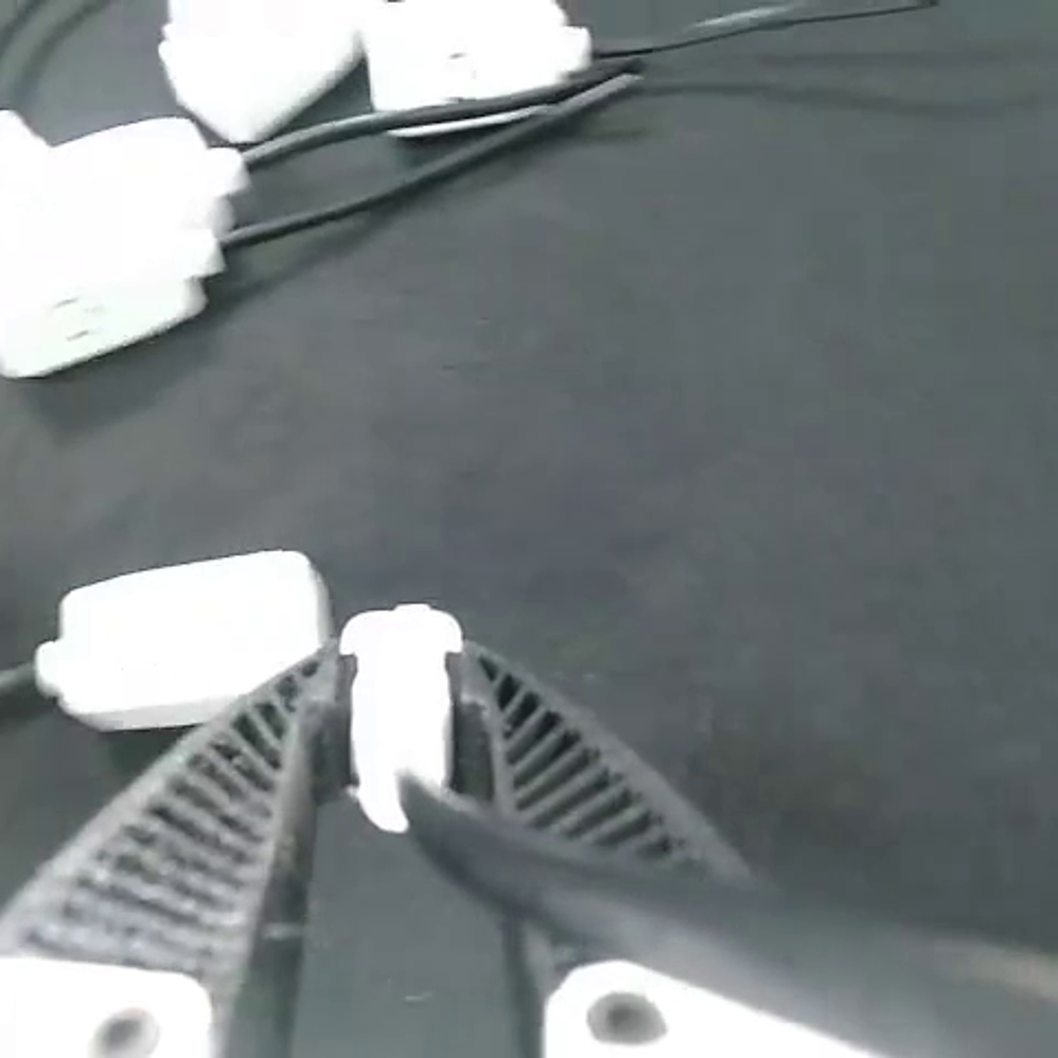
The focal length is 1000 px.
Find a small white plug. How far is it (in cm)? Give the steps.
Location: (400, 657)
Opposite edges: (351, 718), (452, 718)
Span in the image = 452 - 351 = 101 px
Real span ≈ 1.2 cm
Depth = focal length * real span / span in the image = 1000 * 1.2 / 101 = 11.9 cm
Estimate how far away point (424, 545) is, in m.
0.22
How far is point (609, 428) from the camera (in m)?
0.23
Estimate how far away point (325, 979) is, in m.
0.19
